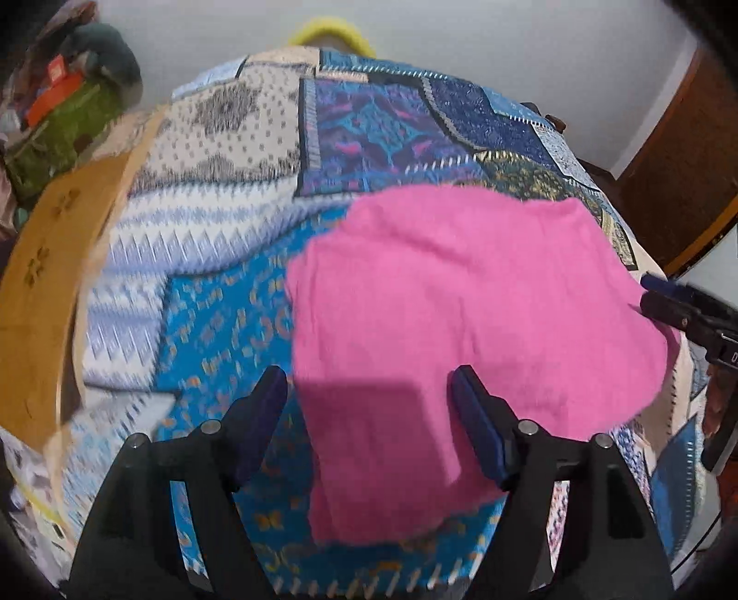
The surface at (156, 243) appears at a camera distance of 9 inches.
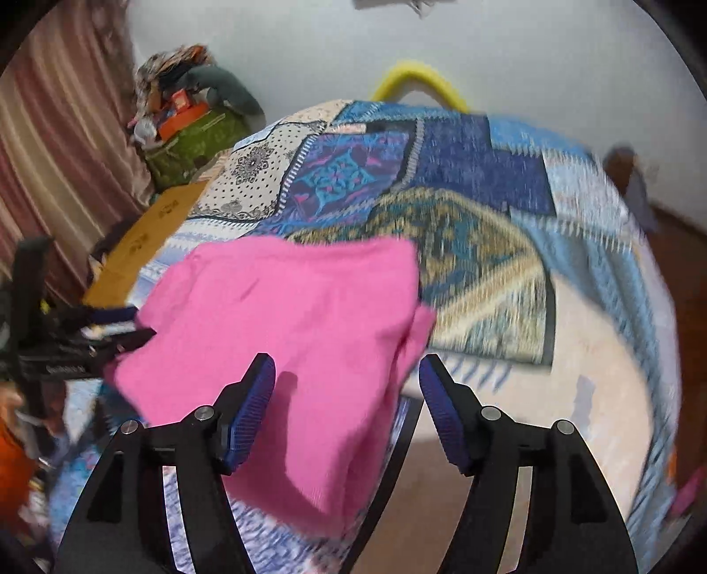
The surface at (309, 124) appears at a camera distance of 19 inches.
